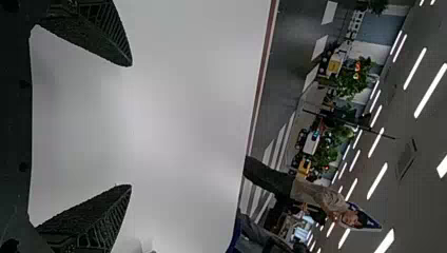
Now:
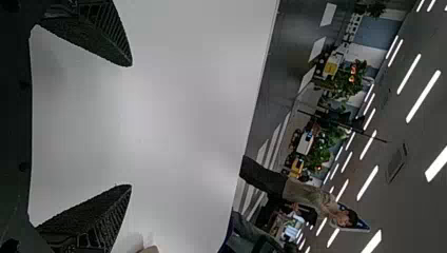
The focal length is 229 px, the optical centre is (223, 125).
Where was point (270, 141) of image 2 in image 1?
[276, 141]
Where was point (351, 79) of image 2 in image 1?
[356, 76]
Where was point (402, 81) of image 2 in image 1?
[408, 76]
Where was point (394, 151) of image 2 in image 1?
[403, 147]
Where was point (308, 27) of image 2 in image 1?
[309, 26]
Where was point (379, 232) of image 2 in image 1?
[391, 231]
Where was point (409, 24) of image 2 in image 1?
[412, 19]
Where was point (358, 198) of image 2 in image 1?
[368, 197]
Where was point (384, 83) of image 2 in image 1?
[389, 79]
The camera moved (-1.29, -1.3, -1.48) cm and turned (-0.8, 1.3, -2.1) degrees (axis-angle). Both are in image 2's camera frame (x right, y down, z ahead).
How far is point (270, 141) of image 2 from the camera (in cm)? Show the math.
Match in image 1: (276, 141)
Lens distortion: small
Corrected for the turn = (276, 141) rotated by (0.8, -1.3, 2.1) degrees = (270, 140)
Parallax in y = 140 - 141 = -1 px, too small to triangulate
Estimated depth ≈ 537.4 cm
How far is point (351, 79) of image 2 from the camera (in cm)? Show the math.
Match in image 1: (356, 76)
Lens distortion: small
Corrected for the turn = (356, 76) rotated by (0.8, -1.3, 2.1) degrees = (351, 78)
Parallax in y = 78 - 79 = -1 px, too small to triangulate
Estimated depth ≈ 780.9 cm
